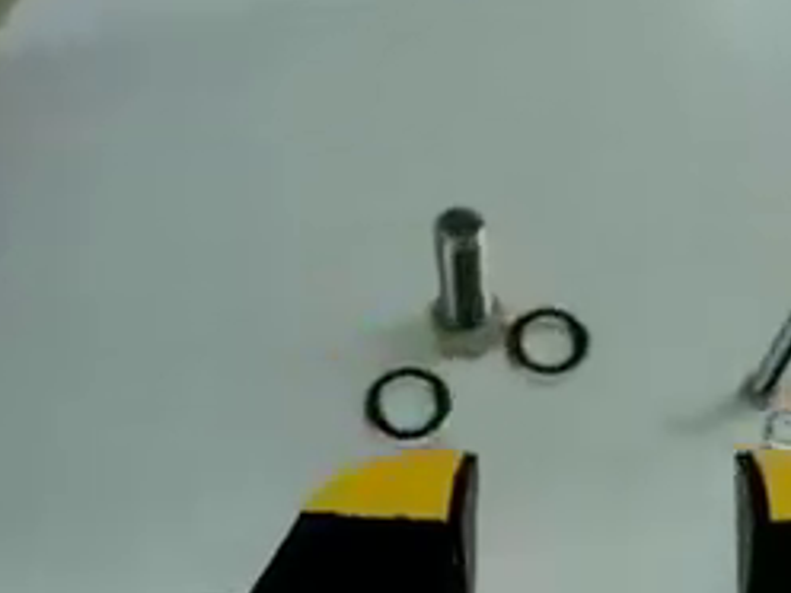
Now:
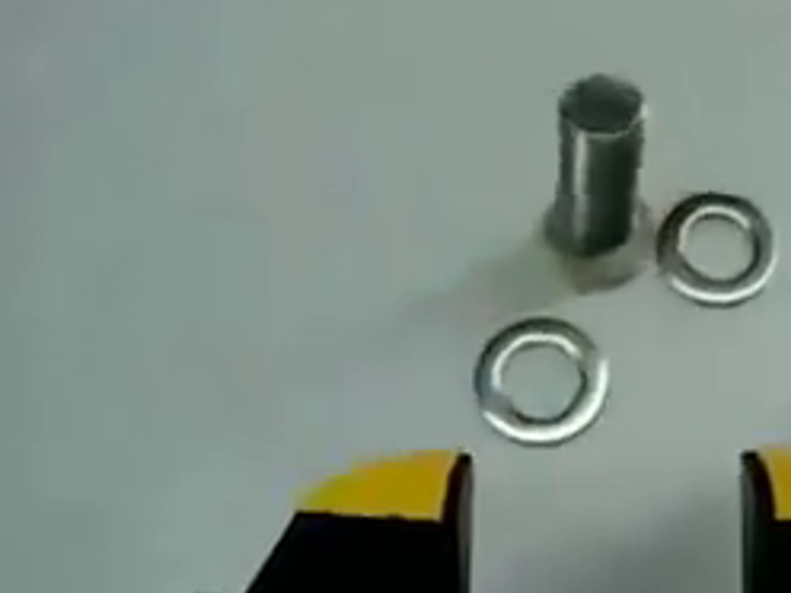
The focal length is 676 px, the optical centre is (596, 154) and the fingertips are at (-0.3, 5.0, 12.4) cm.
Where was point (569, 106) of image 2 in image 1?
[444, 226]
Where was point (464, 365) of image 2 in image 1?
[358, 391]
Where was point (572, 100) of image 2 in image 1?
[446, 221]
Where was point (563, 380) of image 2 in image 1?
[425, 410]
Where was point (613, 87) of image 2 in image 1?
[473, 215]
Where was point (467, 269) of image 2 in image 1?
[365, 329]
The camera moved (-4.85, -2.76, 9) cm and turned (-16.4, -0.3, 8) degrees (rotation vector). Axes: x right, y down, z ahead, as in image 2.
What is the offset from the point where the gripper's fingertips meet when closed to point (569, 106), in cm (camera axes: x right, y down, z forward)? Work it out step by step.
Same point in image 1: (444, 226)
Lens distortion: small
With the camera's turn undone = (444, 226) rotated by (16.4, 0.3, -8) degrees = (445, 52)
Disparity in x = 445 − 569 = -124 px
Pixels from centre = 445 − 596 = -151 px
Depth = (focal length × move right − pixels from centre × move ahead) / disparity = (676 × (-4.85) − (-151) × 9) / (-124) = (-3278.6 − (-1359)) / (-124) = -1919.6 / (-124) = 15.5 cm
Right of the camera = (x − centre x) × depth / focal length = (569 − 596) × 15.5 / 676 = -0.6 cm
Down from the camera = (y − centre y) × depth / focal length = (106 − 154) × 15.5 / 676 = -1.1 cm
From the fingertips = (right, down, depth) − fingertips = (-0.6, -1.1, 15.5) − (-0.3, 5.0, 12.4) = (-0.3, -6.1, 3.1) cm
Between the fingers? no
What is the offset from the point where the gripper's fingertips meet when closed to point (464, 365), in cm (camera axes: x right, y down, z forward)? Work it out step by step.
Same point in image 1: (358, 391)
Lens distortion: too large to triangulate
Depth by eye ≈ 18.0 cm
Right of the camera ≈ -3.7 cm
Down from the camera ≈ 5.9 cm
From the fingertips = (right, down, depth) − fingertips = (-3.7, 5.9, 18.0) − (-0.3, 5.0, 12.4) = (-3.4, 0.9, 5.6) cm
Between the fingers? no
